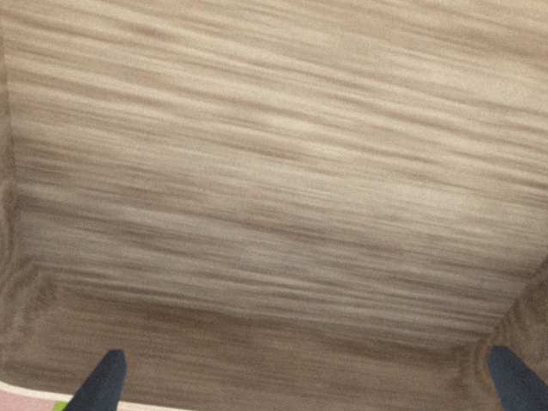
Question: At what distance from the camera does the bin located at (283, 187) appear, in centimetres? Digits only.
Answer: 18.1

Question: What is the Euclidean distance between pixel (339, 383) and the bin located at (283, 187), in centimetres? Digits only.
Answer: 9.4

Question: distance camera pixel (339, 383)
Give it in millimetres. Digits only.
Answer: 202

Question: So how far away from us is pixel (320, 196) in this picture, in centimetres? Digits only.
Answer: 18.3

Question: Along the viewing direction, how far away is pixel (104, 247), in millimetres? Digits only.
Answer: 199

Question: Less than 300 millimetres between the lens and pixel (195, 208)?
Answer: Yep.

